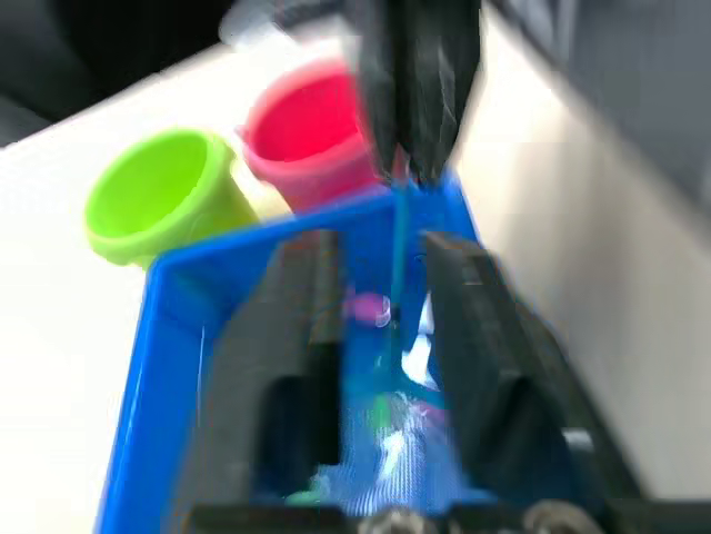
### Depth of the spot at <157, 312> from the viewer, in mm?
239 millimetres

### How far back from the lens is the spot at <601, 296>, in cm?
24.1 centimetres

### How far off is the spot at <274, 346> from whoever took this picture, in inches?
2.4 inches

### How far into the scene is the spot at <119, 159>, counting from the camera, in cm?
30.3 centimetres

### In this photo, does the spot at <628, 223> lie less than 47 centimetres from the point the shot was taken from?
Yes

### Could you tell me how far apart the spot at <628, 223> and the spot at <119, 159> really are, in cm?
33.4 centimetres

